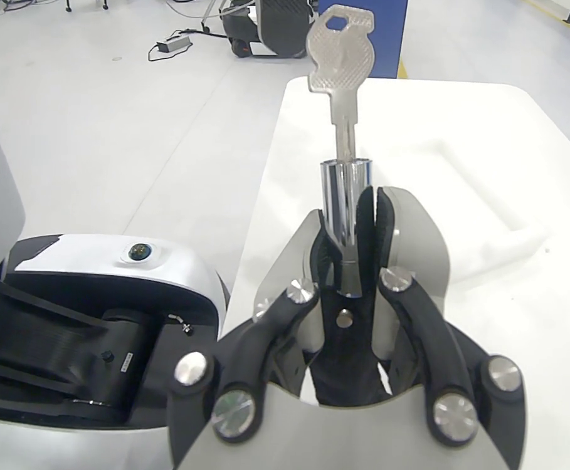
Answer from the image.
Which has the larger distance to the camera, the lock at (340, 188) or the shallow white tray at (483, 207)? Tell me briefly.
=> The shallow white tray, by depth.
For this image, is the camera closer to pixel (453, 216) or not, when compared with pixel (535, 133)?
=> yep
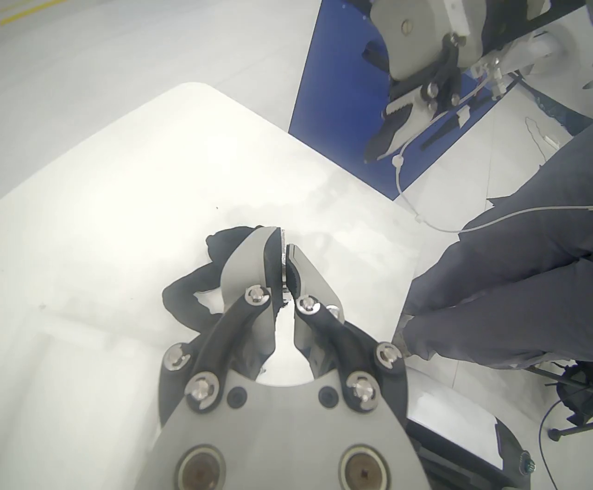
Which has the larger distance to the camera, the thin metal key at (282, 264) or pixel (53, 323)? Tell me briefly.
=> Pixel (53, 323), by depth.
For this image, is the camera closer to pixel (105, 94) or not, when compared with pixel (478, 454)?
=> nope
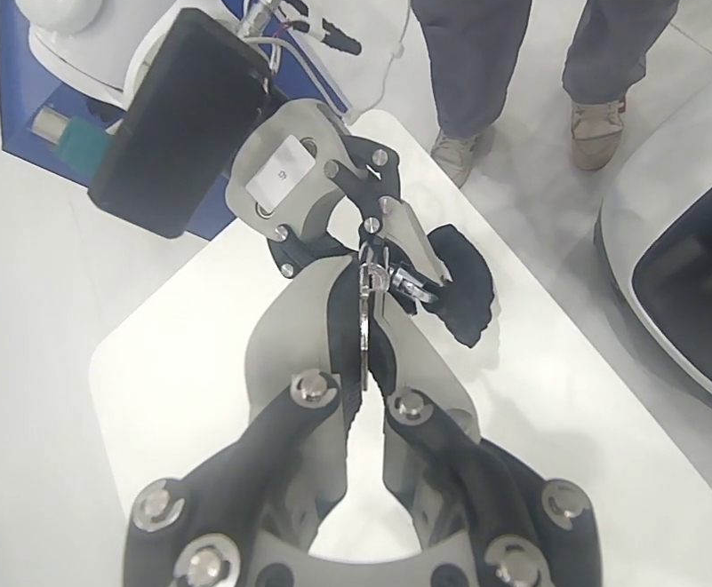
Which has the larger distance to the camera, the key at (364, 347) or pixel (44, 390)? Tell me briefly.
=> Pixel (44, 390), by depth.
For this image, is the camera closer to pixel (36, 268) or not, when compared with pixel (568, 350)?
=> nope
